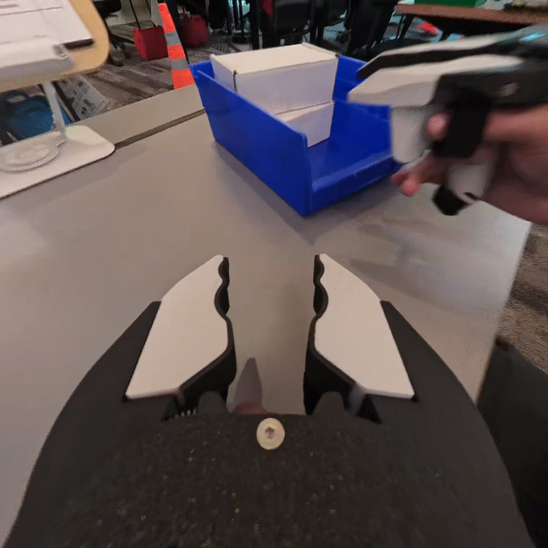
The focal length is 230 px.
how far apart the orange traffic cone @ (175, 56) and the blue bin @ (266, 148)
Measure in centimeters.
184.3 cm
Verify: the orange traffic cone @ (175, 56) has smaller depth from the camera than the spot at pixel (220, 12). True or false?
true
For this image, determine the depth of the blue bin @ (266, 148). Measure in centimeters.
27.4 cm
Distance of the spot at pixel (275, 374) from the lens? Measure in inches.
7.2 in
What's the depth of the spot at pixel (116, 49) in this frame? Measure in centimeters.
350.4 cm
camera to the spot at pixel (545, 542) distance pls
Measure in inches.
7.0 in
